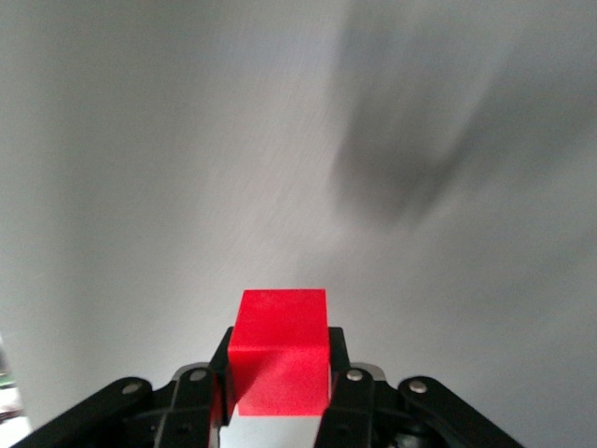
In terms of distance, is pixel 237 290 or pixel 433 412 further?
pixel 237 290

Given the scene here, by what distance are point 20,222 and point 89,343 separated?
5.20 inches

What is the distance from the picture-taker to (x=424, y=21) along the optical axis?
14.6cm

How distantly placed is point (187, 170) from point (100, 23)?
0.08 meters

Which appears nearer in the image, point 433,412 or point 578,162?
point 433,412

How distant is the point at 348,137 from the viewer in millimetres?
179

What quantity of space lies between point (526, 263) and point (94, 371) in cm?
39.3

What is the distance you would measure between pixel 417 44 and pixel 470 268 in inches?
4.71

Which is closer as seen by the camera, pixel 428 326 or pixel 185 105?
pixel 185 105

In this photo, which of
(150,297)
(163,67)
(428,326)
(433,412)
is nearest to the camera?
(433,412)

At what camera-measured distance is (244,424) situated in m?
0.34

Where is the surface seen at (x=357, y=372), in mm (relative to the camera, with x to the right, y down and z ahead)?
(19, 48, 118)

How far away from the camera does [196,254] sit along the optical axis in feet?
0.80

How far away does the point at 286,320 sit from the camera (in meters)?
0.14

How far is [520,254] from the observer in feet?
0.62

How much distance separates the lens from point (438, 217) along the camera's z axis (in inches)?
7.43

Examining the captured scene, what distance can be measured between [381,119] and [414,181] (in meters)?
0.04

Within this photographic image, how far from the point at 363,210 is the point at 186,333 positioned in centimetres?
18.6

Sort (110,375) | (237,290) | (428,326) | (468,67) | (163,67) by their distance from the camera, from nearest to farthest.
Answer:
1. (468,67)
2. (163,67)
3. (428,326)
4. (237,290)
5. (110,375)

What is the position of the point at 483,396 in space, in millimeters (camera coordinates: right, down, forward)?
(126, 118, 247)

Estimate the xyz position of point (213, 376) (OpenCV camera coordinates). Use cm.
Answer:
(-2.9, 5.0, 11.8)

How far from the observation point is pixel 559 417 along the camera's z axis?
24.0 cm

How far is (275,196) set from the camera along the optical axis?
0.675 ft
